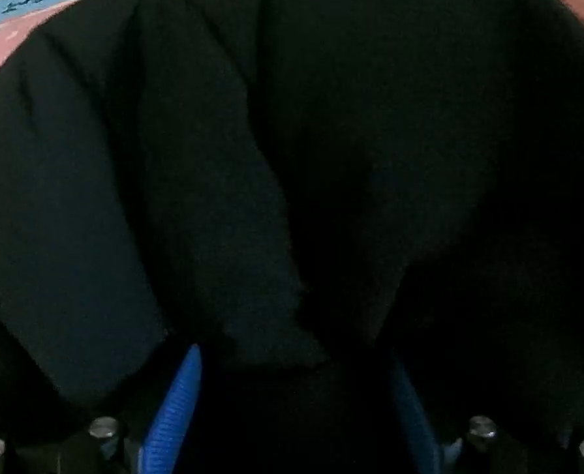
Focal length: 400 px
How far back from the lens is the point at x=40, y=454?
The distance from the camera to the point at x=40, y=454 is 6.2 centimeters.
What's the camera depth reading for the point at x=432, y=421?
In camera coordinates, the point at x=432, y=421 has a depth of 7.6 centimeters.
Camera-to-point at x=137, y=463 range?
The range from the camera to the point at x=137, y=463 is 6.3 centimeters.
What's the depth of the point at x=268, y=362 in this frame?
The z-distance from the camera to the point at x=268, y=362 is 11.4 centimeters.
